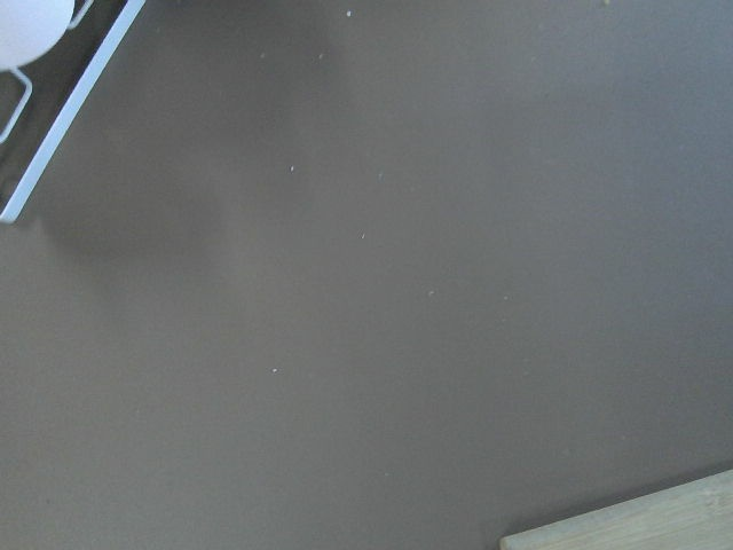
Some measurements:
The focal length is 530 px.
(1) In this picture, how far from the camera is point <616, 177>?
Solution: 37.2 centimeters
(2) At what distance from the camera does point <247, 71> appear?
Solution: 36.1 centimeters
(3) How far would I have to move to get from point <471, 504> to point <254, 261> in a straight line?
Solution: 22.1 centimeters
(4) Could you tell me how far apart point <616, 177> and point <247, 71> really are?
Solution: 26.5 centimeters
(5) Measure point <369, 419> to point <483, 474>, straight line.
Solution: 8.7 centimeters
